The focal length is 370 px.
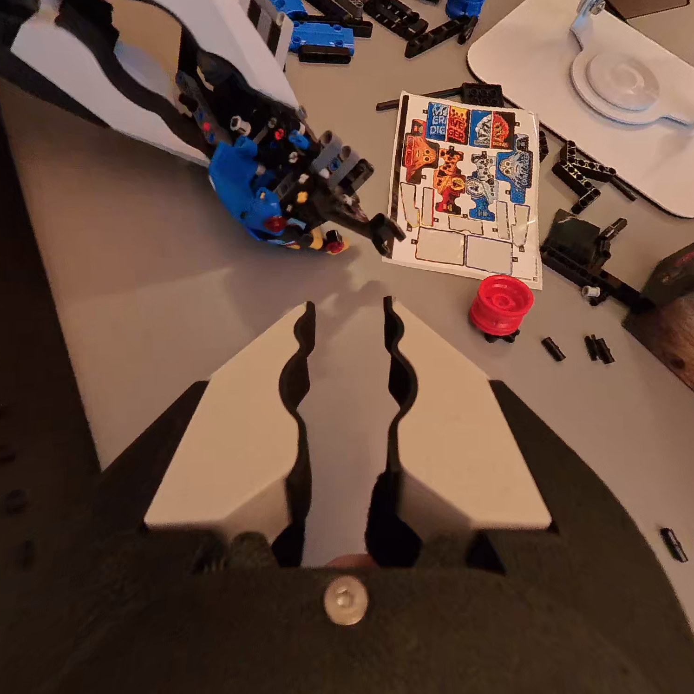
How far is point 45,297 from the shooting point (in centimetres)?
20.0

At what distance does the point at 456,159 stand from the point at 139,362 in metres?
0.249

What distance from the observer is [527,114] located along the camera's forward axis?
0.910ft

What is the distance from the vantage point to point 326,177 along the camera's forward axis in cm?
18.0

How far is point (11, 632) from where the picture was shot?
0.145 metres

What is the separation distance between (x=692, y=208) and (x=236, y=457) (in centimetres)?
36.9

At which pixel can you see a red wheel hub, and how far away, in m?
[500,305], 0.217 m

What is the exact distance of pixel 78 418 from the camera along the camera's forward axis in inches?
7.27

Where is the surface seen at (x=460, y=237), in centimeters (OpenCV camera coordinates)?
(7.5, -7.3, 24.6)

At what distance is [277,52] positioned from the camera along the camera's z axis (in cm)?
21.8

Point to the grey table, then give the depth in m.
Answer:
(146,281), 0.216 m

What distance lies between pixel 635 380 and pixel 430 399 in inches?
8.47

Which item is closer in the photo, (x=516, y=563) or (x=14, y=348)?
(x=516, y=563)

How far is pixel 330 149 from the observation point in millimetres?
172

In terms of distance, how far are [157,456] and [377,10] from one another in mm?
379

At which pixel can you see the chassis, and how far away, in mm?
(280, 184), 182 mm

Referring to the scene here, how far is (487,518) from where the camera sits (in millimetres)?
63

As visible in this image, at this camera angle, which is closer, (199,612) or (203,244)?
(199,612)

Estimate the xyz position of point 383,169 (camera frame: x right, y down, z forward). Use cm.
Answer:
(2.5, -12.5, 26.0)

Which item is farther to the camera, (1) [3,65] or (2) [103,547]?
(1) [3,65]

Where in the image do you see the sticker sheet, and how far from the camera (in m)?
(464, 184), 0.264 m
